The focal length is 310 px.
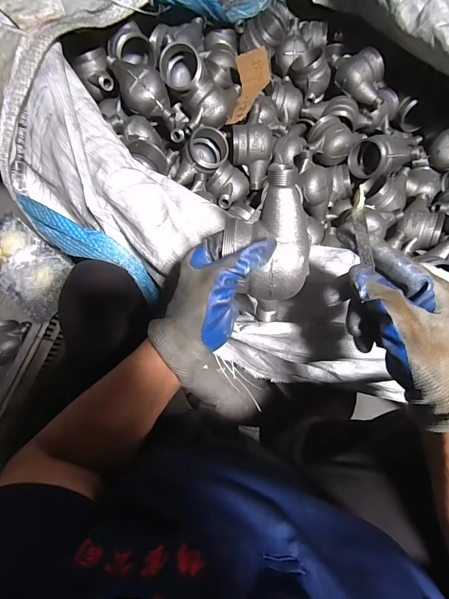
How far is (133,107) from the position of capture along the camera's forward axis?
57.4cm

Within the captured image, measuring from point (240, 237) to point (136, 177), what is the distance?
235 mm

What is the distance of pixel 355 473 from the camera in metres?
0.37

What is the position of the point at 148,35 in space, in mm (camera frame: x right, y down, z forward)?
(-151, -524, 618)

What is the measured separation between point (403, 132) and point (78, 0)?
71.4 centimetres

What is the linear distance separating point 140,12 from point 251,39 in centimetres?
25.0

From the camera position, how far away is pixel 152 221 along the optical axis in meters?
0.42

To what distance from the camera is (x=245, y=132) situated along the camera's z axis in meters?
0.60

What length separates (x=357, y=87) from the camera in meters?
0.68

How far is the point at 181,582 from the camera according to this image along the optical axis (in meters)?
0.15

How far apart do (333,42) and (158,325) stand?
912 millimetres

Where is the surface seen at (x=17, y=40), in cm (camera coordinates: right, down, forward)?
(-31.0, -38.7, 46.6)

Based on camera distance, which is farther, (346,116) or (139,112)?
(346,116)

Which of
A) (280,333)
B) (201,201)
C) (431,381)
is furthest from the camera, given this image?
(201,201)

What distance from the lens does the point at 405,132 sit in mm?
758

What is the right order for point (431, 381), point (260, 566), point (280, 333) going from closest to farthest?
point (260, 566)
point (431, 381)
point (280, 333)

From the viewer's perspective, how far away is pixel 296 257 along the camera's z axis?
11.06 inches

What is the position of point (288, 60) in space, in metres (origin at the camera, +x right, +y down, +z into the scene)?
(0.154, -0.573, 0.747)

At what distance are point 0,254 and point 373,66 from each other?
85.6 centimetres

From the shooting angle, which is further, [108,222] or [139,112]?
[139,112]

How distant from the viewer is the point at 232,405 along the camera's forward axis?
790 millimetres

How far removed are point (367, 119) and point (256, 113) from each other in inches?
10.69
